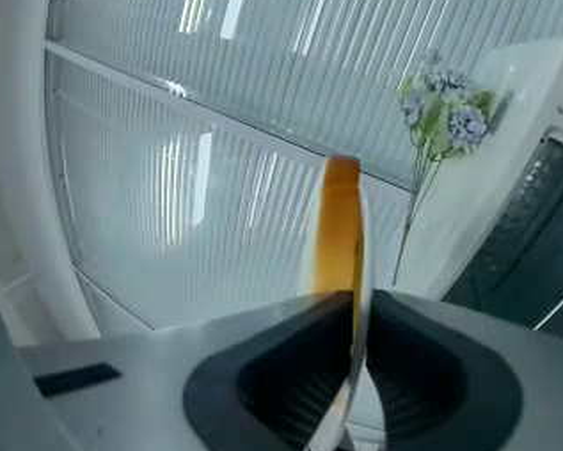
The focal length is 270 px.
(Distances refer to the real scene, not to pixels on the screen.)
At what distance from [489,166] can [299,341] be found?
0.716ft

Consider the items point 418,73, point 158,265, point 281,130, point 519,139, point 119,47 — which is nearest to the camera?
point 519,139

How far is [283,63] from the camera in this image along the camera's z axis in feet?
1.507

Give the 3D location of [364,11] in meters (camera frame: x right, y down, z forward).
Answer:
(0.127, -0.364, 0.349)

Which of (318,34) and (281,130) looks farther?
(281,130)

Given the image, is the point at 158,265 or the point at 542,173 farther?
the point at 158,265

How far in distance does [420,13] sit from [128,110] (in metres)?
0.771

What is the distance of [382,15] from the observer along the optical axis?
0.340 m

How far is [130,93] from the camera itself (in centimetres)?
66.9

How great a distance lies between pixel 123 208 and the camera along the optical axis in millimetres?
937

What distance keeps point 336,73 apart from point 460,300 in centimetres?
47.3

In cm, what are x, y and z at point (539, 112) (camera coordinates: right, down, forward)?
(18.3, -7.3, 12.4)

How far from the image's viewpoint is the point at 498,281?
0.418m

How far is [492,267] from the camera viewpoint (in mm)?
434

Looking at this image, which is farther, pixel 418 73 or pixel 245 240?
pixel 245 240

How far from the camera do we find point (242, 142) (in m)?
0.582

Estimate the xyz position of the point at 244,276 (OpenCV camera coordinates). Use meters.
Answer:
(-0.108, 0.146, 0.810)

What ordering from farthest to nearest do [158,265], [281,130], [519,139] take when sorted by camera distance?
[158,265], [281,130], [519,139]

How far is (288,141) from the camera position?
53.3 centimetres

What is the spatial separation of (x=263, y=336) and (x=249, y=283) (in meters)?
0.758

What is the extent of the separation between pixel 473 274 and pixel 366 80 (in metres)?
0.434

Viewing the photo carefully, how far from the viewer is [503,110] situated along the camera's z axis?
0.174 m

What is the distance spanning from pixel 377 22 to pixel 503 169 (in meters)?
0.362
